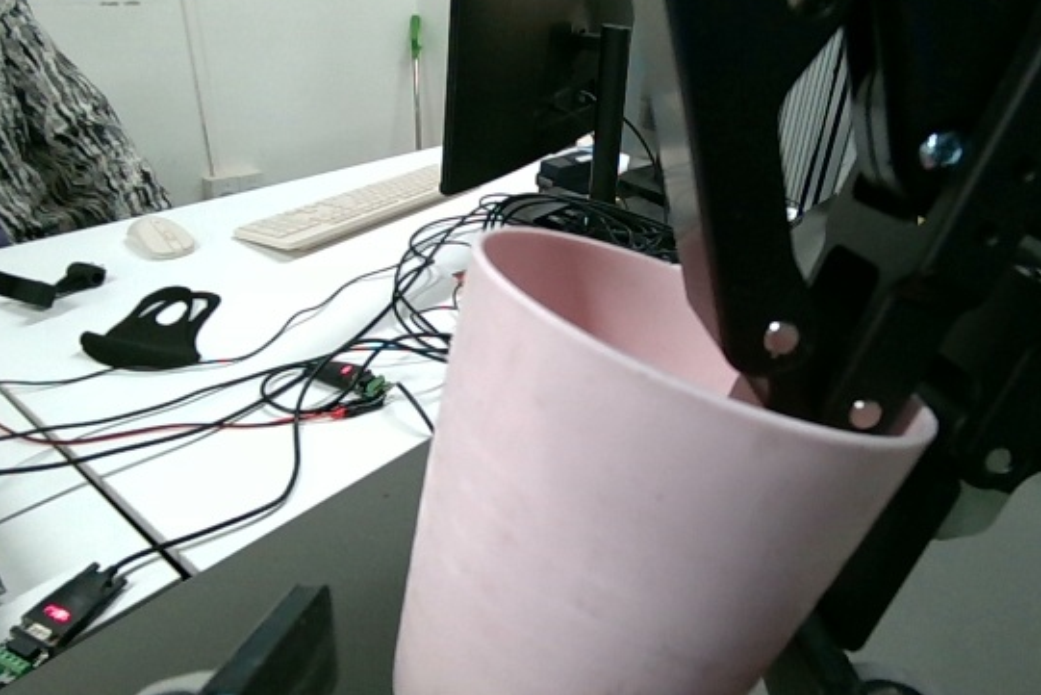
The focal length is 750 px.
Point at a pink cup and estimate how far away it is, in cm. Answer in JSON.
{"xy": [630, 534], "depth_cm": 10.0}
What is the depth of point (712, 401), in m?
0.091
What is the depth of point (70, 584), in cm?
54.0
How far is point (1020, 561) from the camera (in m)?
0.668
